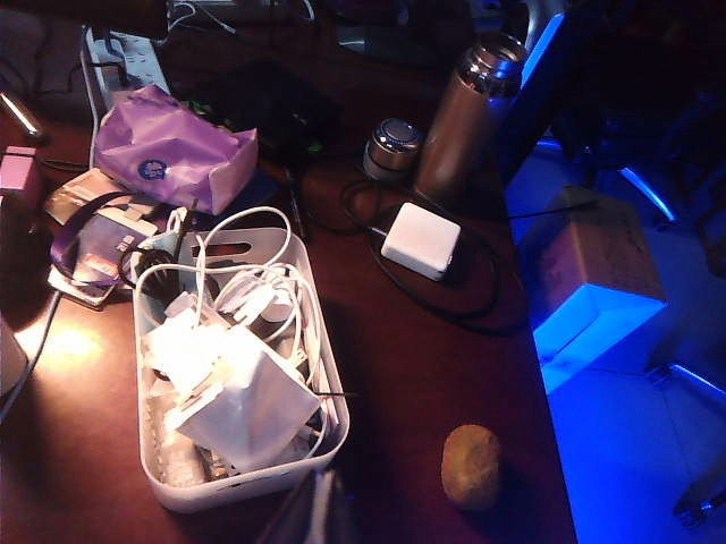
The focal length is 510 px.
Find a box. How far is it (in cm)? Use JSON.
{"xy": [591, 274], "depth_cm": 64.2}
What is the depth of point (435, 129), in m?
0.612
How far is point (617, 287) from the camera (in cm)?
64.2
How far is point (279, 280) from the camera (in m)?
0.498
